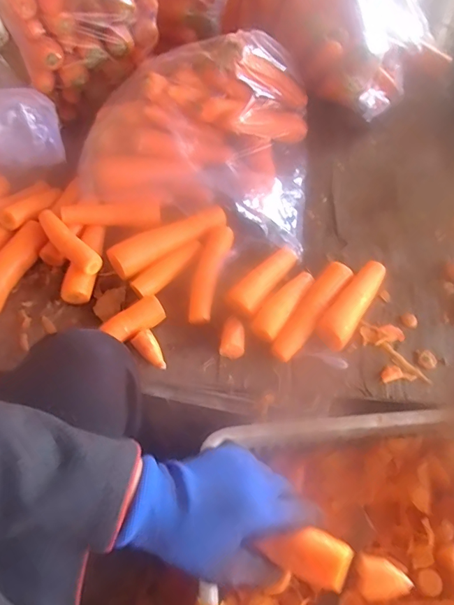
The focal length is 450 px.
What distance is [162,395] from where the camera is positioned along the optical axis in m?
0.61

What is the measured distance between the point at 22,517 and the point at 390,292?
1.753 feet

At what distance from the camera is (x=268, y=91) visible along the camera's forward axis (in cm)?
71.7

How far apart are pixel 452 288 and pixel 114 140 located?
553 millimetres

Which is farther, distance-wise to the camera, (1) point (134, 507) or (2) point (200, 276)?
(2) point (200, 276)

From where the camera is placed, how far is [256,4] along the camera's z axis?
83.6cm

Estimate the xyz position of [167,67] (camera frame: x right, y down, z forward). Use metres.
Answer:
(-0.094, -0.375, 0.717)

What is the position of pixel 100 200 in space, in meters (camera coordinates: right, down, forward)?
(-0.200, -0.162, 0.712)

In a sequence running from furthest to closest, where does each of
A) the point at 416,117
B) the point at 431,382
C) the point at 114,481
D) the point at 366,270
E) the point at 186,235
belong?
the point at 416,117 → the point at 186,235 → the point at 366,270 → the point at 431,382 → the point at 114,481

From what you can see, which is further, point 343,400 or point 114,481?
point 343,400

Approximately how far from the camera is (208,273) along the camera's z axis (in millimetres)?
664

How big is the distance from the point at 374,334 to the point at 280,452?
0.20 meters

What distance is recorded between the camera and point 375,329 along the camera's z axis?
24.20 inches

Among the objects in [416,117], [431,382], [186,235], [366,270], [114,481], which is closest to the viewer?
[114,481]

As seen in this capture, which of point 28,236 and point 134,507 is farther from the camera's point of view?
point 28,236

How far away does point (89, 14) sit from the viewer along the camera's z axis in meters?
0.74

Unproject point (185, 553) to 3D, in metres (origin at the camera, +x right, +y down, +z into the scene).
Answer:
(-0.029, 0.174, 0.311)

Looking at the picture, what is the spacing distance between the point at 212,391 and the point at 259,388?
0.207ft

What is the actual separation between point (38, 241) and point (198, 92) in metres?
0.34

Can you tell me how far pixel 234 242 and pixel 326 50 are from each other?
1.189ft

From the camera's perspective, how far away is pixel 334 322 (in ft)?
1.95

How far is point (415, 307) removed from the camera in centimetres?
63.0

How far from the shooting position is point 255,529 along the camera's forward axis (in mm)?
314
